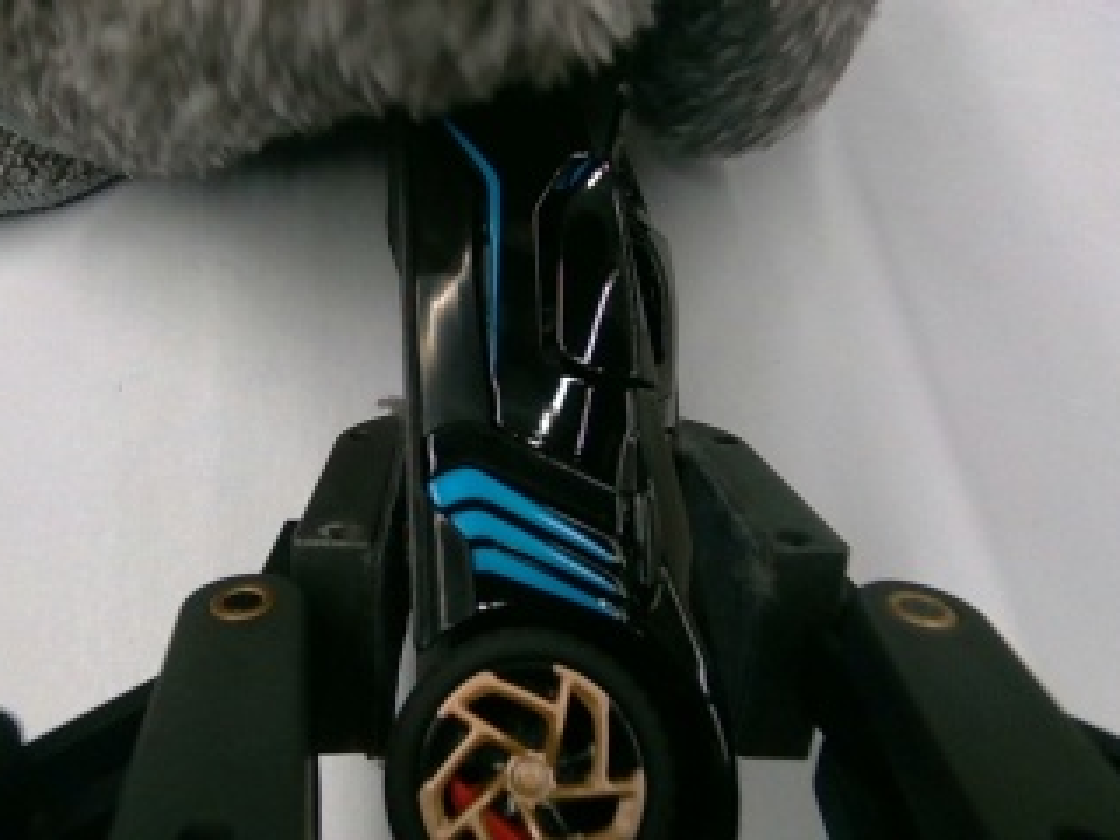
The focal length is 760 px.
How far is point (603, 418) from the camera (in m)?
0.082
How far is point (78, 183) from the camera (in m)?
0.153
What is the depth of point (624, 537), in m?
0.077
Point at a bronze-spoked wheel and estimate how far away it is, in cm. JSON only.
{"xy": [526, 757], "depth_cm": 6.8}
